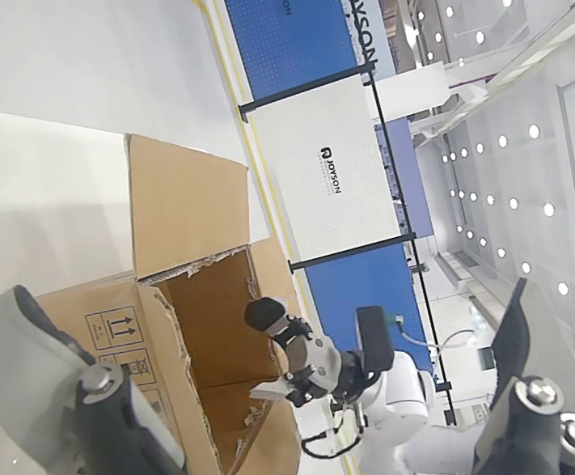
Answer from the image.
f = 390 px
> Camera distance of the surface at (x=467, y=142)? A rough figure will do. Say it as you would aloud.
Seven hundred twenty-one centimetres.
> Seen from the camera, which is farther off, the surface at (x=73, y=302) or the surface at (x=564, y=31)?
The surface at (x=564, y=31).
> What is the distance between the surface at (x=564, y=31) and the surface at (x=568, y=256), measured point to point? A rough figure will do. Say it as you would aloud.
Three hundred sixteen centimetres.
